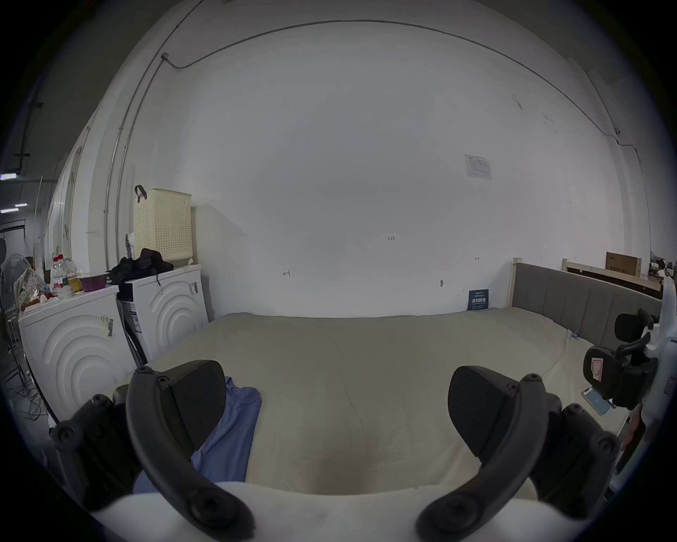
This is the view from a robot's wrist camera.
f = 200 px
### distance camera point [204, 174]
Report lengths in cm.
Approximately 116.3 cm

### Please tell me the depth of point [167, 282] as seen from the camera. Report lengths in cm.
Approximately 83.0 cm

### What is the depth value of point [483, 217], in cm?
Approximately 110.2 cm

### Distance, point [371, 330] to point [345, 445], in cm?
Approximately 68.2 cm

